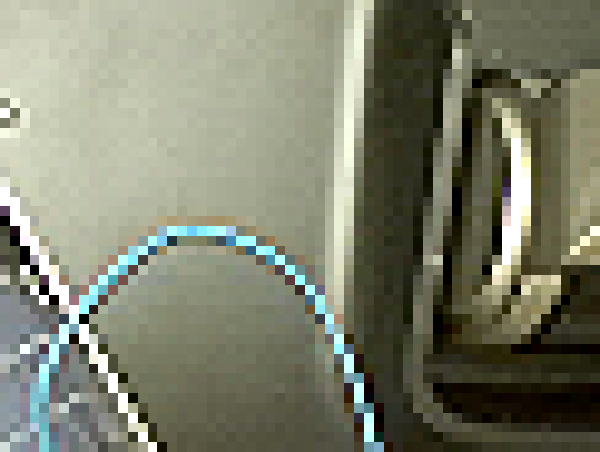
[INFO] the surface at 172,142 observed depth (cm): 38.9
[INFO] farther one between the surface at 319,122 and the surface at 536,319: surface at 319,122
[INFO] the surface at 339,73 distance from lens (cm): 41.1
[INFO] depth reading for the surface at 457,417 (cm): 39.2
